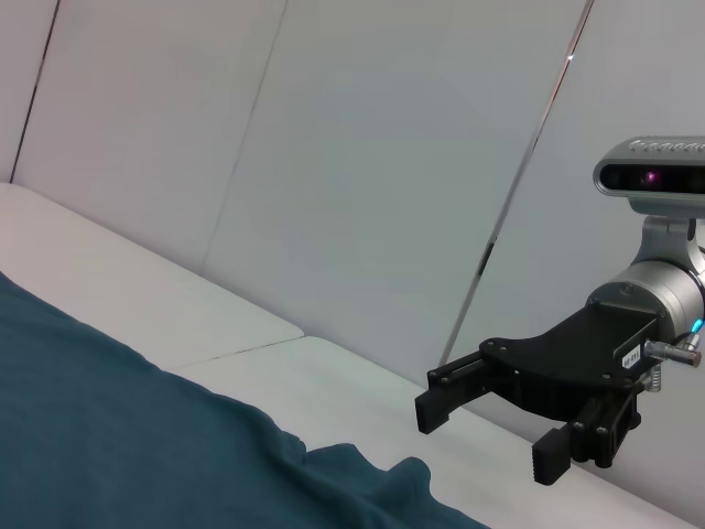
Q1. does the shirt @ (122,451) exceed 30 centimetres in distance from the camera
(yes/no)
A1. Yes.

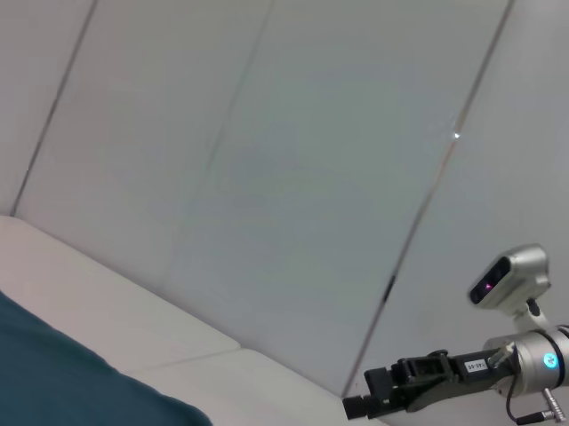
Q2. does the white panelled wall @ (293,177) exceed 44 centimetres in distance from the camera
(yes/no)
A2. Yes.

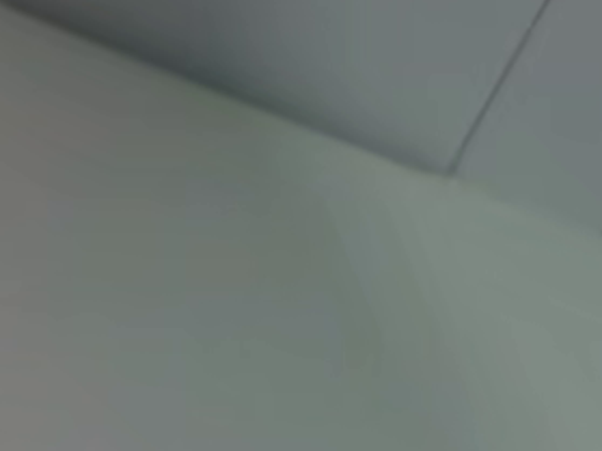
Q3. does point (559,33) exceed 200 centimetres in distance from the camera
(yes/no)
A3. No.

